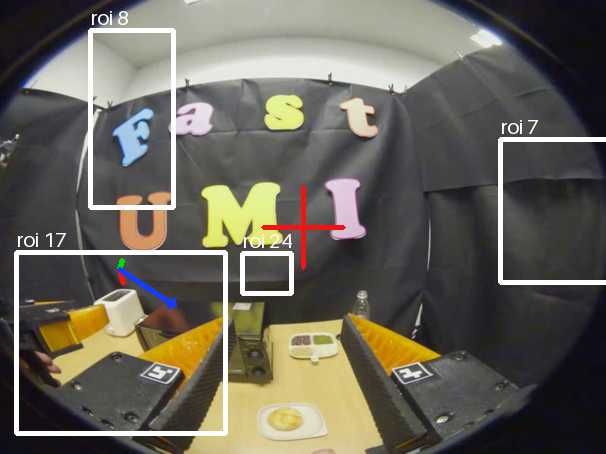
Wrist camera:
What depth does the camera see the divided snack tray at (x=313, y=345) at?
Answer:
611mm.
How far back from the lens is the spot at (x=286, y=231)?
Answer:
932mm.
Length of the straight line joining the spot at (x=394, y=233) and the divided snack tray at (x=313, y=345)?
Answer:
686mm.
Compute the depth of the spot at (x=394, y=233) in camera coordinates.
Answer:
982mm.
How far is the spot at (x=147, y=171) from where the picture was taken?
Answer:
791mm.
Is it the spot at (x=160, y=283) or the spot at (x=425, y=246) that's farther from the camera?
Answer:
The spot at (x=425, y=246).
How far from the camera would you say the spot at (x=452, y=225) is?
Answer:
824mm.
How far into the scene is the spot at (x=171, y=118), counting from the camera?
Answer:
825mm.
